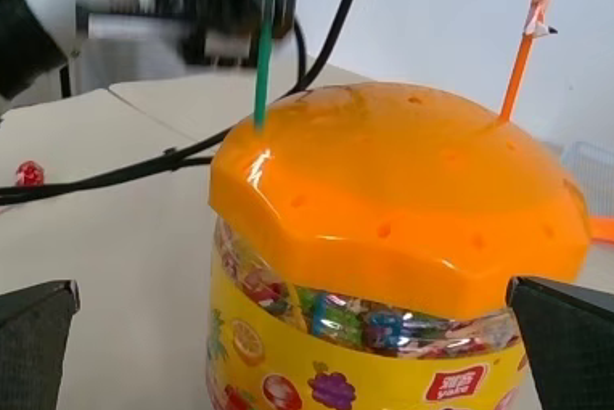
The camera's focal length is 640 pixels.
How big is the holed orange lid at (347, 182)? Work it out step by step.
Physical size ≈ 13.3 cm
Opposite edges: (218, 154), (588, 236)
Apparent size = √((588 − 218)² + (236 − 154)²) = 379 px
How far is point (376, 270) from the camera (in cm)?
19.8
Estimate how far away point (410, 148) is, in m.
0.214
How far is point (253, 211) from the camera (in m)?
0.221
